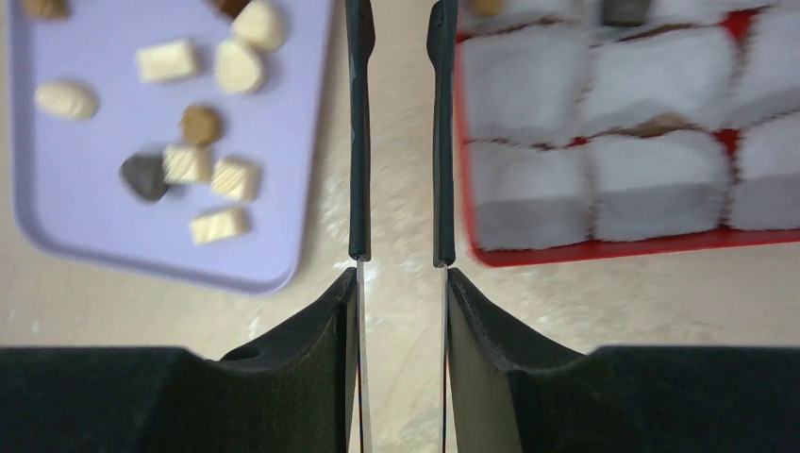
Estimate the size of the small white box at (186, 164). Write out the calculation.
Actual size ≈ 3.1 cm
Opposite edges: (163, 164), (210, 164)
Apparent size = 210 - 163 = 47 px
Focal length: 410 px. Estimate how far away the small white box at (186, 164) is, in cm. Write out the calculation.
Distance from the camera = focal length * actual size / apparent size = 410 * 3.1 / 47 = 27.0 cm
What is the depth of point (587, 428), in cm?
3.7
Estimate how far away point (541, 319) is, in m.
0.298
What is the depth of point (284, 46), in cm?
27.3
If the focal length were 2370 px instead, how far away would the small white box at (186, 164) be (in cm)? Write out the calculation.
Distance from the camera = focal length * actual size / apparent size = 2370 * 3.1 / 47 = 156.3 cm
